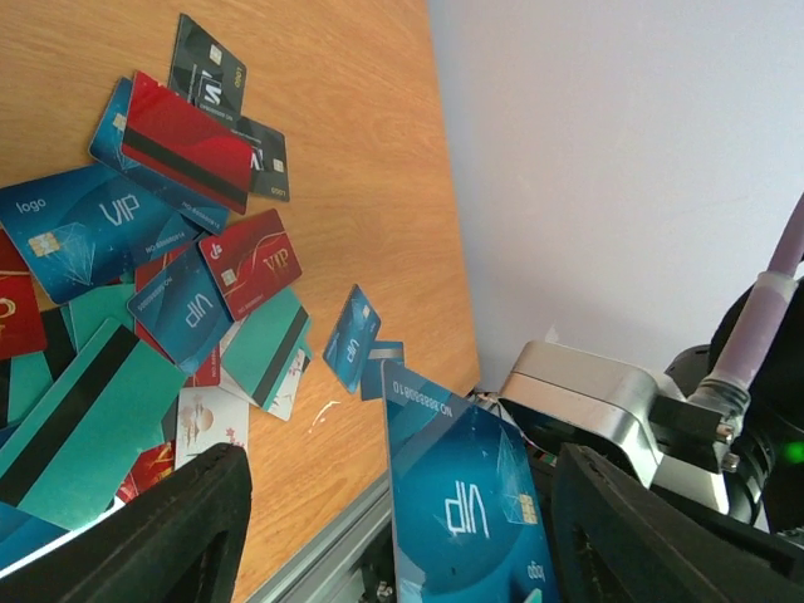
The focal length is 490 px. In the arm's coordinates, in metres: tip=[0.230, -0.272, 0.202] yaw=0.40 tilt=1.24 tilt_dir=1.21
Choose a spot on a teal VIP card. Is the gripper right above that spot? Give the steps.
Teal VIP card: pixel (258, 357)
Going straight down, the gripper lands at: (392, 471)
Gap right in the image ≈ 0.152 m, ignoring height (the point only appears left of the landing spot because of the viewpoint)
Gap up in the image ≈ 0.062 m
Image right, in the arm's axes = (cos(yaw), sin(yaw)) = (cos(0.40), sin(0.40)) = (0.921, 0.389)
Image up, in the arm's axes = (-sin(yaw), cos(yaw)) = (-0.389, 0.921)
Move = gap right × image right + gap up × image up = 0.152 × (0.921, 0.389) + 0.062 × (-0.389, 0.921) = (0.116, 0.116) m
New position = tip + move = (0.230, -0.272) + (0.116, 0.116) = (0.346, -0.156) m
Distance to move = √(0.116² + 0.116²) = 0.164 m
Lined up (within 0.02 m)? 0.164 ≥ 0.02, so no
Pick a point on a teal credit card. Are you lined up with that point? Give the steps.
Teal credit card: pixel (65, 461)
Going straight down, the gripper lands at: (392, 471)
Gap right in the image ≈ 0.045 m, ignoring height (the point only appears left of the landing spot because of the viewpoint)
Gap up in the image ≈ -0.003 m
Image right, in the arm's axes = (cos(yaw), sin(yaw)) = (cos(0.40), sin(0.40)) = (0.921, 0.389)
Image up, in the arm's axes = (-sin(yaw), cos(yaw)) = (-0.389, 0.921)
Move = gap right × image right + gap up × image up = 0.045 × (0.921, 0.389) + (-0.003) × (-0.389, 0.921) = (0.043, 0.015) m
New position = tip + move = (0.230, -0.272) + (0.043, 0.015) = (0.273, -0.257) m
Distance to move = √(0.043² + 0.015²) = 0.046 m
Lined up (within 0.02 m)? 0.046 ≥ 0.02, so no
